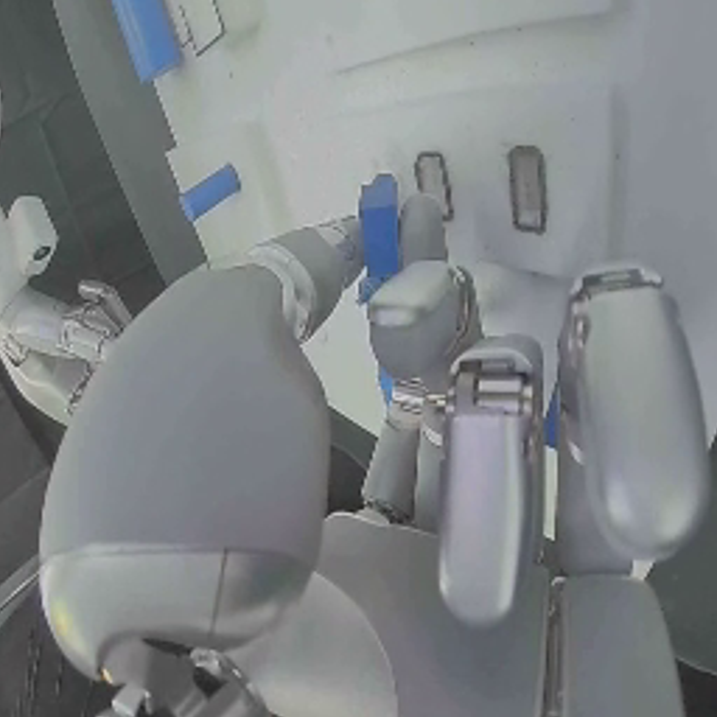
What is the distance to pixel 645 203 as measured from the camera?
9.2 centimetres

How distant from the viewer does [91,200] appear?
2.987 feet

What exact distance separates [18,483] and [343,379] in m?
1.249

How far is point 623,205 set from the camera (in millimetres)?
98

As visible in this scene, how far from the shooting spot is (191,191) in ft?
0.690

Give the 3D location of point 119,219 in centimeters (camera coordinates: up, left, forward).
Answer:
(33.2, 75.1, 101.5)

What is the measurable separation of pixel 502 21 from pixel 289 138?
13.3cm

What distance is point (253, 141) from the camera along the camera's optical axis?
0.203m

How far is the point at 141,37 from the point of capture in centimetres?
19.2

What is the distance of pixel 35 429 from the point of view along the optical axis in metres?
0.988

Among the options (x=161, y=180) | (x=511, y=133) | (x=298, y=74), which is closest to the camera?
(x=511, y=133)

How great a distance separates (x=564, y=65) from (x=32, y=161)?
3.844ft

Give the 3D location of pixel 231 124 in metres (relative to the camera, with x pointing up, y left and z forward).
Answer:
(0.123, 0.085, 0.223)

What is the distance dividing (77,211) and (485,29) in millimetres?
1188

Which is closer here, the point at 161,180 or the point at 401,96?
the point at 401,96

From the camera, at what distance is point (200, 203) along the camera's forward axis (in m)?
0.212

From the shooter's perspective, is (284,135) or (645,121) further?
(284,135)

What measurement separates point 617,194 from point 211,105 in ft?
0.802

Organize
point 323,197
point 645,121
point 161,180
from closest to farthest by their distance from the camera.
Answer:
point 645,121
point 323,197
point 161,180

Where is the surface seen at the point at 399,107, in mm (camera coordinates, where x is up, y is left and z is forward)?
(75, -16, 129)

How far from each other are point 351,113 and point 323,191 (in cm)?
4.9

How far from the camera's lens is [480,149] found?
11.6 cm
